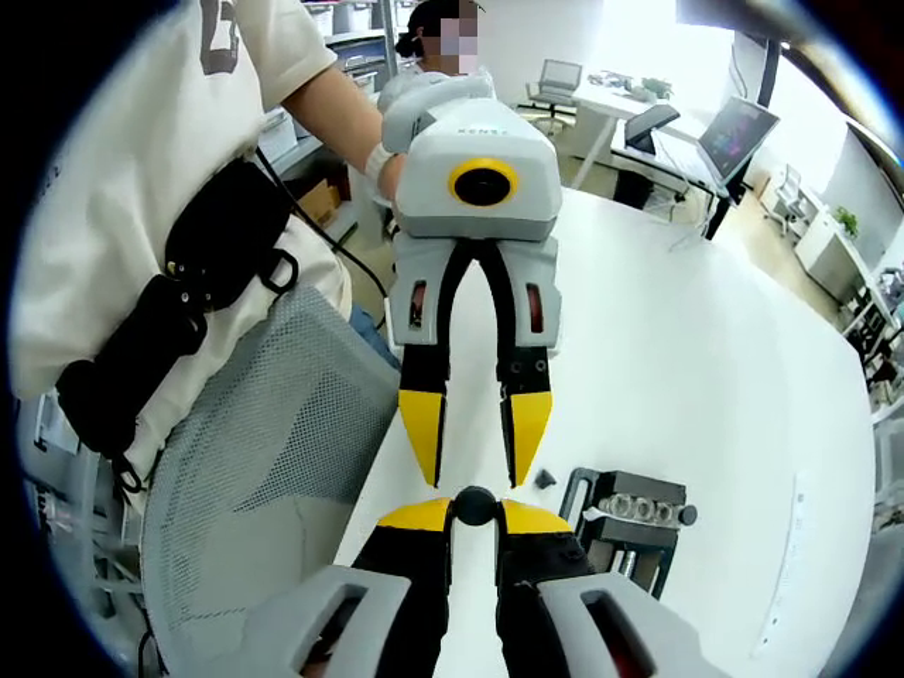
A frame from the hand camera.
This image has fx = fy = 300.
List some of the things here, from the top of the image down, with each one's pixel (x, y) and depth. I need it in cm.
- white desk: [670, 151], 42.9 cm
- cardboard box: [319, 204], 129.6 cm

